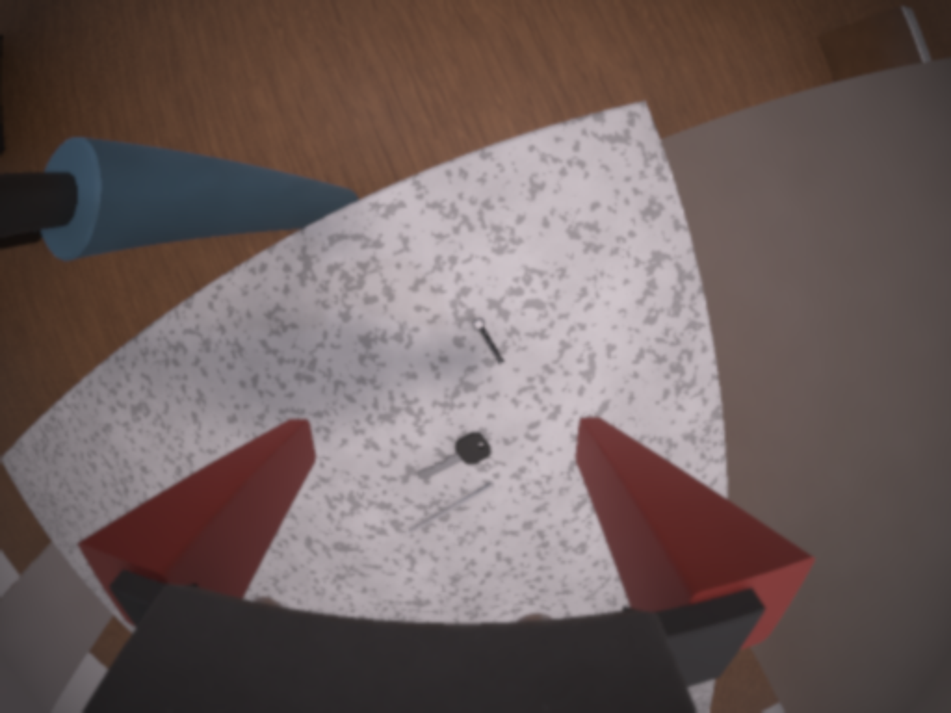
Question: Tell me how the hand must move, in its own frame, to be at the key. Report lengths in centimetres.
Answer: right 0, down 6 and forward 10

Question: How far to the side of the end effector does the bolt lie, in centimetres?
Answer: right 2

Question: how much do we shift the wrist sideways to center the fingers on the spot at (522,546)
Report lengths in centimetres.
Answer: right 5

